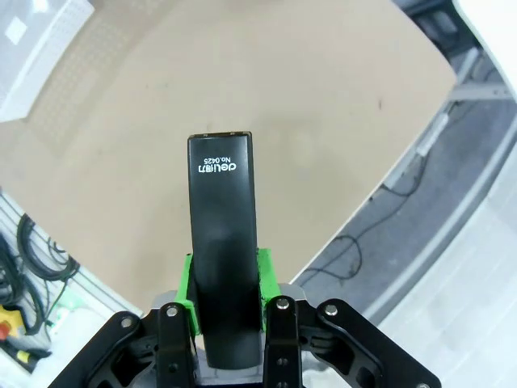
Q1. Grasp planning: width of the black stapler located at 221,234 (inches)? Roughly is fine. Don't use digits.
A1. One inch

